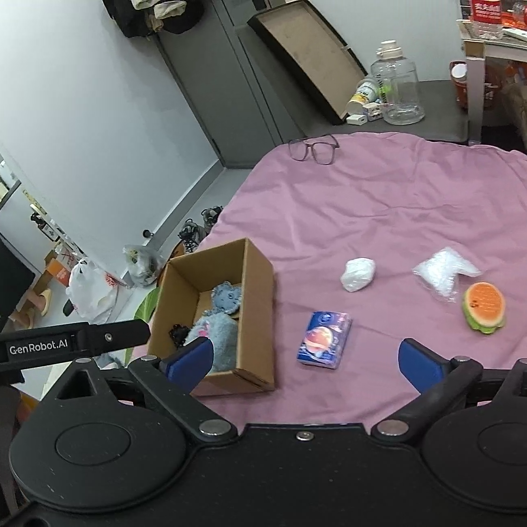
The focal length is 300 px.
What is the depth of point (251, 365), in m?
0.328
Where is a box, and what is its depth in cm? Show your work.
Position in the image: (321, 346)
Edges: (305, 332), (344, 344)
Size in pixels = √((344 - 305)² + (344 - 332)²) = 41 px
Physical size ≈ 5.4 cm
Distance = focal length × physical size / size in pixels = 300 × 5.4 / 41 = 39.5 cm
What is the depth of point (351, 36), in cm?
84.7
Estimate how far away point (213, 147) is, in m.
1.670
